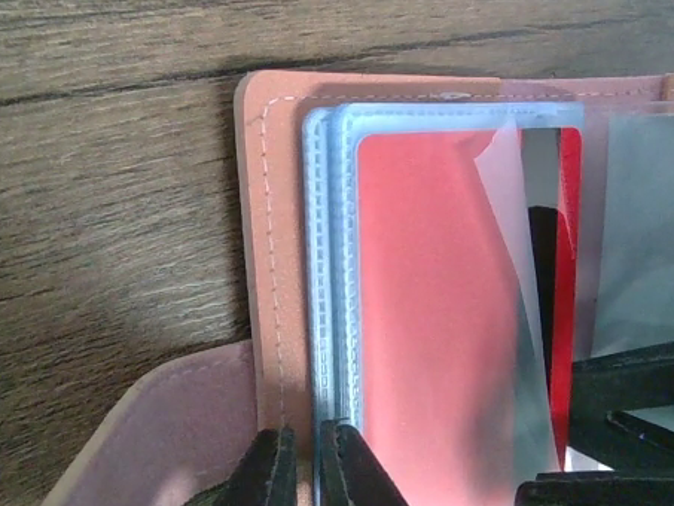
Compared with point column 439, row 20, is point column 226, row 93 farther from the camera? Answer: No
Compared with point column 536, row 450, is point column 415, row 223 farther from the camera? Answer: No
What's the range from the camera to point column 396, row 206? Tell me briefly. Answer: Looks like 0.094 m.
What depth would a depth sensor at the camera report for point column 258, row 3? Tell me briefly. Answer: 0.089 m or so.
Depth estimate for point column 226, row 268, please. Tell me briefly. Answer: 0.091 m, roughly.
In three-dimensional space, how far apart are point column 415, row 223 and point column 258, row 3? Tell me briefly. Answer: 0.043 m or so.
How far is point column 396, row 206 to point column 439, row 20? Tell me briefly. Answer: roughly 0.042 m
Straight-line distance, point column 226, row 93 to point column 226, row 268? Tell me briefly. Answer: About 0.027 m.
